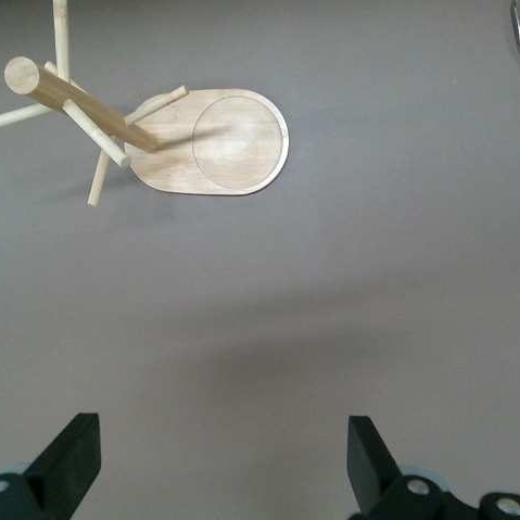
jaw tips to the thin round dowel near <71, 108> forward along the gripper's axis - 0.166 meters.
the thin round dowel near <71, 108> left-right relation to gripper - Left.
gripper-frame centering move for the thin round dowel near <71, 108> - Left: 0.126 meters, up: 0.166 meters.
